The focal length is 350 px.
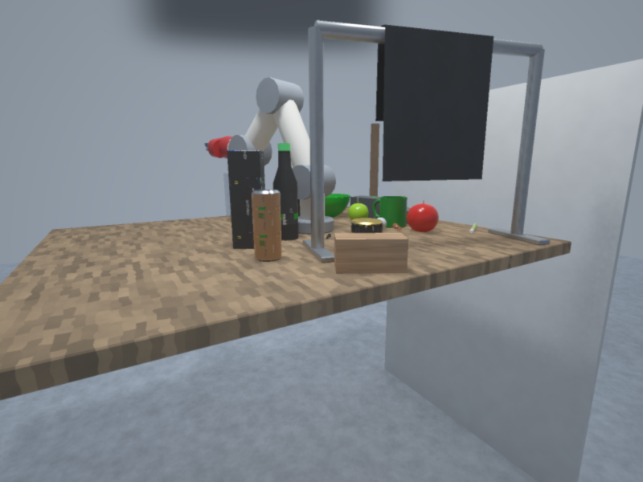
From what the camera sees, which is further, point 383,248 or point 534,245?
point 534,245

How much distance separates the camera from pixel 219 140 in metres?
1.11

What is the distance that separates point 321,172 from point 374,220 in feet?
0.95

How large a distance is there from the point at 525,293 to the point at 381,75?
893mm

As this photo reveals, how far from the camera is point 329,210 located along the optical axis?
1170 millimetres

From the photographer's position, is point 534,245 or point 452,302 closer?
point 534,245

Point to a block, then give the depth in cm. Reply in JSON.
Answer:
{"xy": [370, 253], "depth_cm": 58.0}

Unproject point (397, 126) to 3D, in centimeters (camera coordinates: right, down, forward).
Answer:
(15.2, -23.0, 69.7)

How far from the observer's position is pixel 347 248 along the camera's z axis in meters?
0.58

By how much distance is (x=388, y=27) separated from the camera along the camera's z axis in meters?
0.66

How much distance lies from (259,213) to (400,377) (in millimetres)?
1457

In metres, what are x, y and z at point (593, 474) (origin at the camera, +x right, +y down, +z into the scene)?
(0.965, 0.828, 1.233)

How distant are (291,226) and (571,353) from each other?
94.8 cm

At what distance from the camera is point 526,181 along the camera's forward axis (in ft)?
2.68

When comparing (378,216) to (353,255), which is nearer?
(353,255)

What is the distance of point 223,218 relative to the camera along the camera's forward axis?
3.964ft

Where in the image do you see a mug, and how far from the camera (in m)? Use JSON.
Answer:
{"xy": [392, 210], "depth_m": 0.995}

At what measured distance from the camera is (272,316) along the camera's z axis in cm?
44.6

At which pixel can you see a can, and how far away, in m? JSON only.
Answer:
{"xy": [267, 225], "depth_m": 0.645}

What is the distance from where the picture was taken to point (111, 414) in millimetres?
1546
